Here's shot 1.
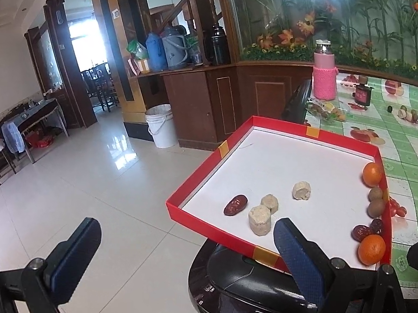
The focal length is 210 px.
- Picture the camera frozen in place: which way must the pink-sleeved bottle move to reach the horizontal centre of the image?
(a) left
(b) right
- a
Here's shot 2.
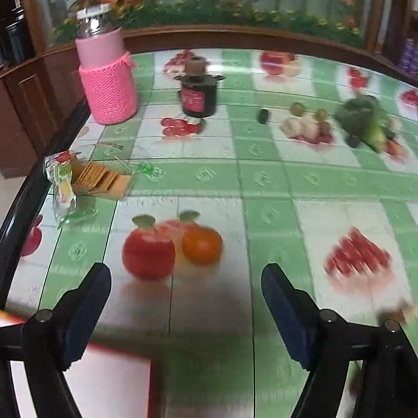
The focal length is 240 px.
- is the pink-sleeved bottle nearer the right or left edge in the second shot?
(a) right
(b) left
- b
